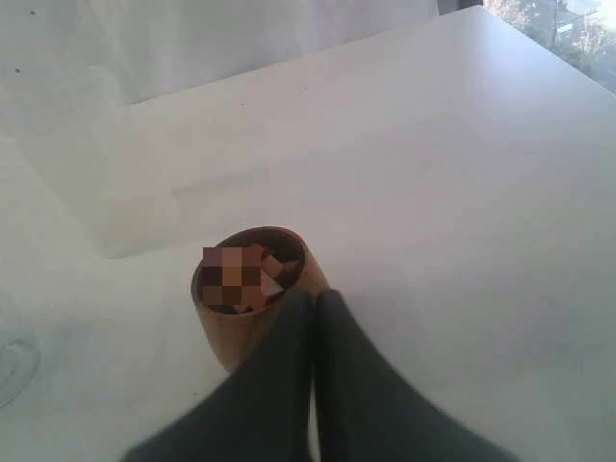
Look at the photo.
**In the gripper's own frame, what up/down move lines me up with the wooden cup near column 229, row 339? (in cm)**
down: 7.1

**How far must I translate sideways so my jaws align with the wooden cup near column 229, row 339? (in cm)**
left: 3.9

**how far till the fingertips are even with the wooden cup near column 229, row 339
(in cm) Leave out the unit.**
10.1

